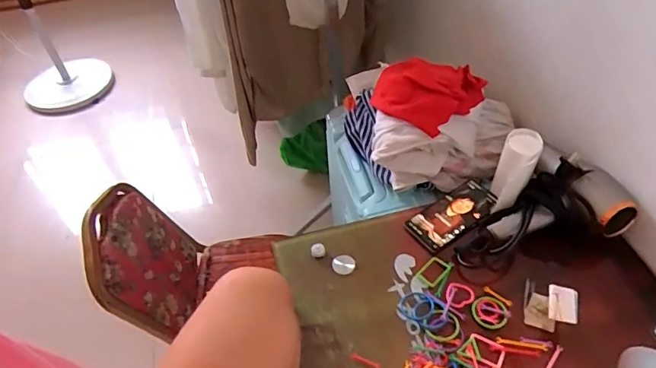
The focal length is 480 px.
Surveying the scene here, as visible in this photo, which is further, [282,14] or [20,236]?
[20,236]

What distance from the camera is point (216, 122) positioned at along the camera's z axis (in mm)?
1667

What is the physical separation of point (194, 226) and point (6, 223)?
68.5cm

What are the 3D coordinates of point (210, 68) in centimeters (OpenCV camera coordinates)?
(-35.5, -35.1, 143.7)

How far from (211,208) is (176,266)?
939 millimetres

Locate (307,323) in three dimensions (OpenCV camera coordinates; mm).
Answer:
(-28, 197, 669)

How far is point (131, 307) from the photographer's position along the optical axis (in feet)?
2.849

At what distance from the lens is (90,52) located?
2012mm

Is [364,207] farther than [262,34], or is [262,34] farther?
[262,34]

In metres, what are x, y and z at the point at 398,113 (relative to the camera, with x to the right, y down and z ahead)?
(0.117, -0.117, 0.793)

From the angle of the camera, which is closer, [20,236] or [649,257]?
[649,257]

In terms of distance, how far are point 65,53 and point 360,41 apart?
4.668ft

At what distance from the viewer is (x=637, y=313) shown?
65.2 centimetres

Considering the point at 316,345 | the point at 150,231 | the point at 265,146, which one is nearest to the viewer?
the point at 316,345

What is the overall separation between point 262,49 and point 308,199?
2.582 feet

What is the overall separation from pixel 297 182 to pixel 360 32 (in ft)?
2.198

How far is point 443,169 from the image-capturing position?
82.7 cm

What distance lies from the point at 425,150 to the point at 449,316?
28.4 cm

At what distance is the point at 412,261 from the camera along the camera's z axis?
72.3 centimetres

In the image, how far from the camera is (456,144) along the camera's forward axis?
810 millimetres

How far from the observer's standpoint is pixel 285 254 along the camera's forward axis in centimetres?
73.4

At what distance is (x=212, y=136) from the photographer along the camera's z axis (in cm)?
174.8

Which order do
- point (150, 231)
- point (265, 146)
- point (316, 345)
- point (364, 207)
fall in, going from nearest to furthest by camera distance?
1. point (316, 345)
2. point (364, 207)
3. point (150, 231)
4. point (265, 146)
